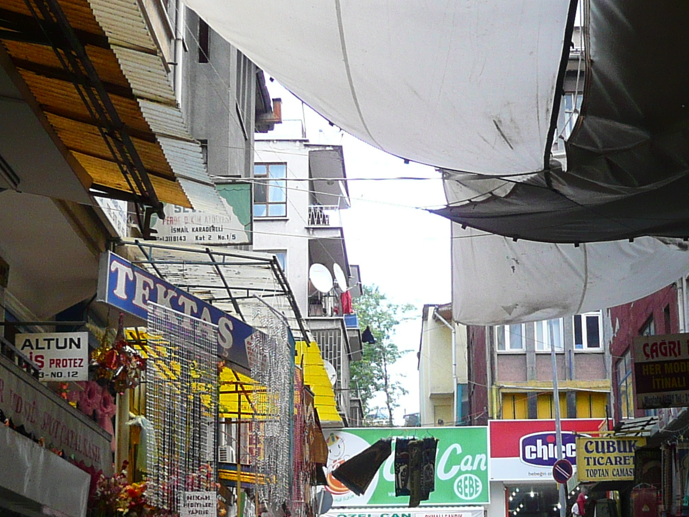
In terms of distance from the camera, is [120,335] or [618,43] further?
[120,335]

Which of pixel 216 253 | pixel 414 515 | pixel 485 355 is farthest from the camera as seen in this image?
pixel 485 355

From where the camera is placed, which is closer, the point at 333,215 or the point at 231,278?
the point at 231,278

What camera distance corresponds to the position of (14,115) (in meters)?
10.9

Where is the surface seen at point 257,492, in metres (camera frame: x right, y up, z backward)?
(-1.79, -4.87, -26.34)

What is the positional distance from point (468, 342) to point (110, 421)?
139 feet

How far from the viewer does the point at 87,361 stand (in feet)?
39.5

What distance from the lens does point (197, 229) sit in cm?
1540

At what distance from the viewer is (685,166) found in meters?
7.28

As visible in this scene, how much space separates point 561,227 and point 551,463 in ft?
99.7

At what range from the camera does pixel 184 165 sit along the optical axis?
1135cm

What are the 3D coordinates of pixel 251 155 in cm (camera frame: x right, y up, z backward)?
(-132, 148, -1875)

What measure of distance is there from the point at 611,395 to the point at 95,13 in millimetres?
24884

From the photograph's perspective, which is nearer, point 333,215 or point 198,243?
point 198,243

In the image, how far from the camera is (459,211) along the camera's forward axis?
8.47 m

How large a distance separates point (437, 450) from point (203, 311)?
26.2 metres

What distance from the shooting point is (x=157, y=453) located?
17.4 m

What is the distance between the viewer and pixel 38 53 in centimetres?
1029

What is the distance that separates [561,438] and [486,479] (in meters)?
2.66

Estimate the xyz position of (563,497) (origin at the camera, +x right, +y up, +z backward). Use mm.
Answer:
(5882, -6405, -33466)

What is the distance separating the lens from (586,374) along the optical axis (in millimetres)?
44156

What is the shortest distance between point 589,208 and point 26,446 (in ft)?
13.5

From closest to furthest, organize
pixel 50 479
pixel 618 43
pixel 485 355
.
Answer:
pixel 618 43 → pixel 50 479 → pixel 485 355
